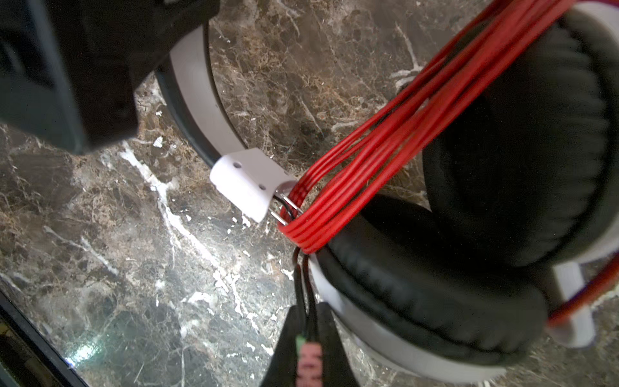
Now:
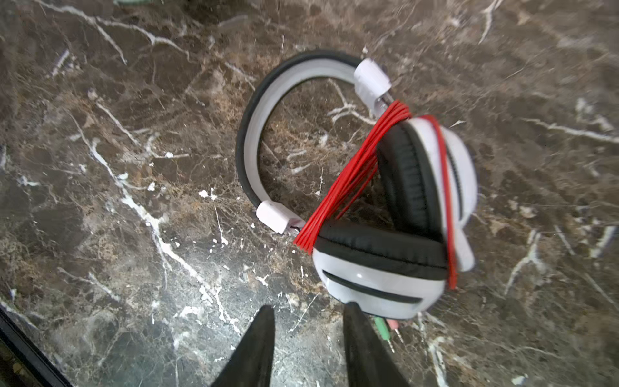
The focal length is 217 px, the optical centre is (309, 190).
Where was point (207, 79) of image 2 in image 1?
[235, 6]
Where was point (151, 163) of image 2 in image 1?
[158, 112]
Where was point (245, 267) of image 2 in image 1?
[269, 256]
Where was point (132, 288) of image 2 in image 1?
[133, 262]
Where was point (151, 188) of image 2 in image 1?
[158, 143]
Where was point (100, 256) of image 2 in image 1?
[95, 219]
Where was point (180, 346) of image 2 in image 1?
[188, 335]
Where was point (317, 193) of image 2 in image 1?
hidden
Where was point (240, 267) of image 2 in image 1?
[264, 255]
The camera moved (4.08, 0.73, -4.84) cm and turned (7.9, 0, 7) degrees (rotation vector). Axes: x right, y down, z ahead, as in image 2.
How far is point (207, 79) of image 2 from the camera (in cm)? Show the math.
Same point in image 1: (235, 6)
Lens distortion: small, but non-square pixels can throw off triangulation
Estimated depth ≈ 27.4 cm
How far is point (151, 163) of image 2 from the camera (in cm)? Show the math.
Same point in image 1: (158, 112)
Lens distortion: small
Corrected for the turn = (158, 112) rotated by (-7.9, 0, -7) degrees = (157, 162)
Shift in x = 157 − 151 = 6 px, too small to triangulate
Estimated depth ≈ 25.7 cm
